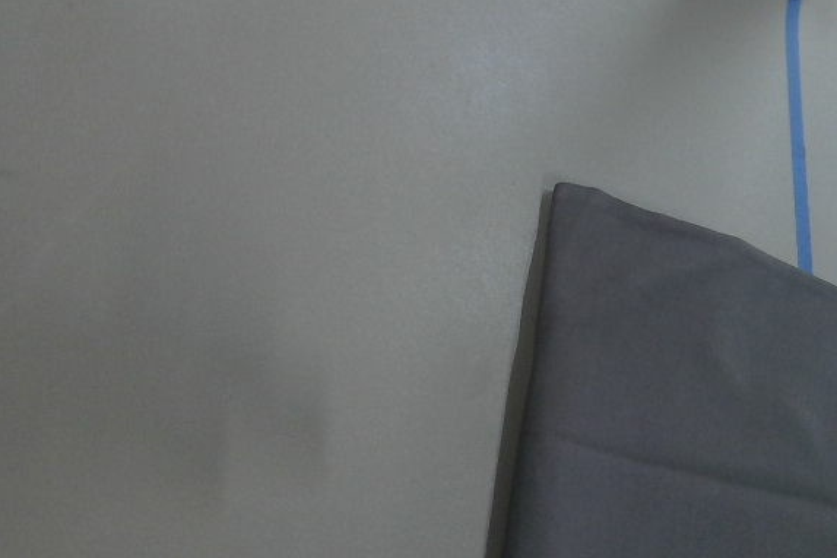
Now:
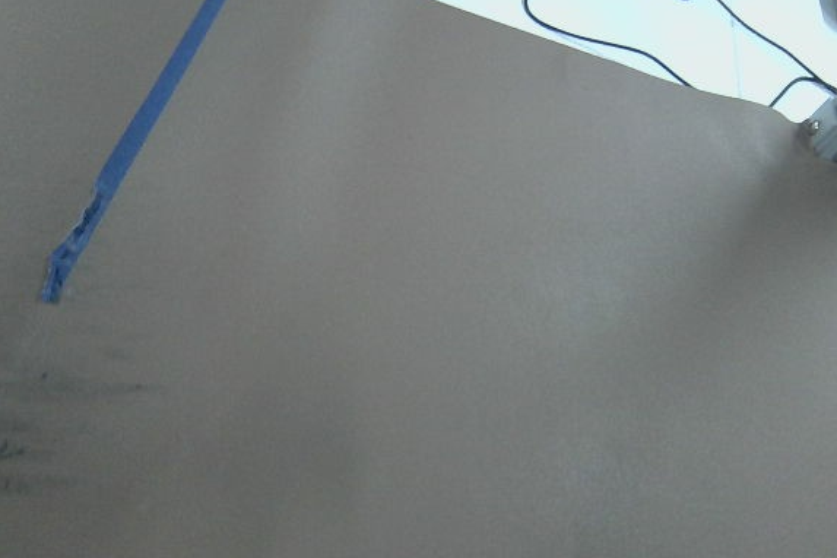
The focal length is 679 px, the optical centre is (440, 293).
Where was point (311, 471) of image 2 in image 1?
[206, 268]
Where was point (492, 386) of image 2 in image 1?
[407, 175]
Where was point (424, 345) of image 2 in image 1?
[329, 128]
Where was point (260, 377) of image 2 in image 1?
[135, 162]
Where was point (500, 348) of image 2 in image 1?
[415, 133]
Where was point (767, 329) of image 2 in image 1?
[690, 119]
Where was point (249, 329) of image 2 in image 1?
[114, 103]
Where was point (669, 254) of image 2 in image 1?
[599, 33]
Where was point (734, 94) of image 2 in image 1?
out of view
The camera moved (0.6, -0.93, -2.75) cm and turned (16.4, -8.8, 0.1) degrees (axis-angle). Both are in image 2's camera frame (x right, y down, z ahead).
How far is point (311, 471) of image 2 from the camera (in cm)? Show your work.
Same point in image 1: (206, 268)
Lens distortion: small
Corrected for the turn = (206, 268) rotated by (-16.4, 8.8, -0.1) degrees = (313, 464)
Disparity in y = 464 - 471 = -7 px, too small to triangulate
Depth by eye ≈ 25.9 cm
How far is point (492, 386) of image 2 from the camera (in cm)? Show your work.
Same point in image 1: (407, 175)
Lens distortion: small
Corrected for the turn = (407, 175) rotated by (-16.4, 8.8, -0.1) degrees = (512, 371)
Disparity in x = 512 - 492 = 20 px
Pixels from centre = 512 - 440 = 72 px
Depth = (focal length · move right - pixels from centre · move ahead) / disparity = (679 · 0.6 - 72 · (-2.75)) / 20 = (407.4 - (-198)) / 20 = 605.4 / 20 = 30.3 cm
